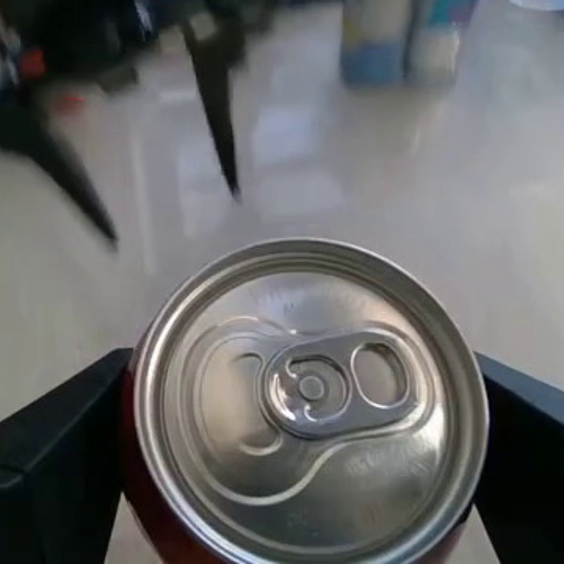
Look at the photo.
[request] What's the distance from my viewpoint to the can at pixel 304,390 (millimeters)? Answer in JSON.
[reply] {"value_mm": 87}
